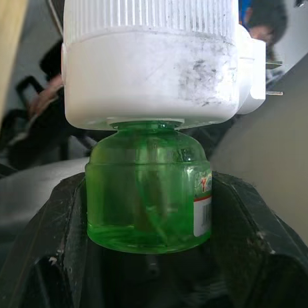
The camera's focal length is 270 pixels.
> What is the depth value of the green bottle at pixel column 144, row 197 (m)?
Approx. 0.075 meters.
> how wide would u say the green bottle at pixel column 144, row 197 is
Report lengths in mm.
Approx. 38 millimeters.
